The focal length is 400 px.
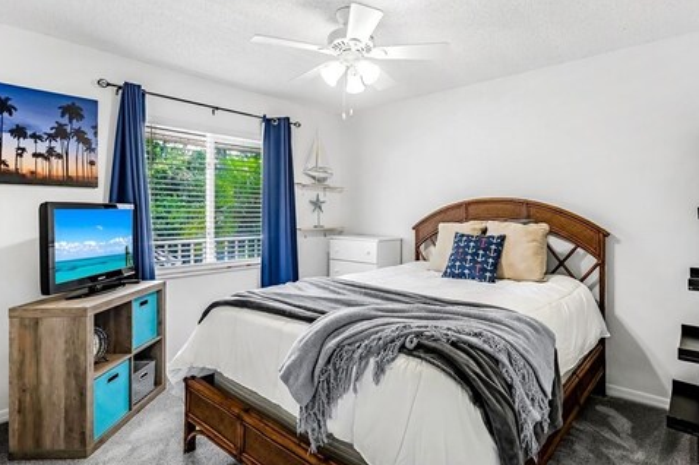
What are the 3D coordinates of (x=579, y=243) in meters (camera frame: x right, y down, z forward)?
(1.83, 0.08, 3.00)

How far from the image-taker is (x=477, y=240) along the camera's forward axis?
10.0 ft

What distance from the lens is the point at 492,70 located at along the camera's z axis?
3.30 metres

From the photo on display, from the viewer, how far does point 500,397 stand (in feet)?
4.25

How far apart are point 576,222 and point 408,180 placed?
1.80 metres

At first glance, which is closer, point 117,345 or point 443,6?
point 443,6

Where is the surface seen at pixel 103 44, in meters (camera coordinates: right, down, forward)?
(-1.80, -1.39, 3.04)

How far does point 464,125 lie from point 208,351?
296cm

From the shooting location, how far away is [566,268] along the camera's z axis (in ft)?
10.2

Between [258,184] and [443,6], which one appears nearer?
[443,6]

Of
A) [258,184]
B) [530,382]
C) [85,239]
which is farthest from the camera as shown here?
[258,184]

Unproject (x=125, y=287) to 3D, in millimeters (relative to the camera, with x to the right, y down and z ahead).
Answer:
(-1583, 383, 3008)

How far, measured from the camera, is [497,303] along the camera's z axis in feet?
7.04

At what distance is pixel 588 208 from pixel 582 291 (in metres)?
0.74

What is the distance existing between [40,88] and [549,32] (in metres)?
3.54

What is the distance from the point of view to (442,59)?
10.1 ft

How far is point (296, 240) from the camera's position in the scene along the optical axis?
14.2ft

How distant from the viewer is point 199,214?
3.90 meters

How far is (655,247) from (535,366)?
1865mm

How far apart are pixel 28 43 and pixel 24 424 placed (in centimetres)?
242

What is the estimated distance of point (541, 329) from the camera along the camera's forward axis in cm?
183

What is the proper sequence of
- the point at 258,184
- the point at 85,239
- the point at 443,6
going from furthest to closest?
the point at 258,184, the point at 85,239, the point at 443,6

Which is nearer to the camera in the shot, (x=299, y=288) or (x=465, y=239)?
(x=299, y=288)
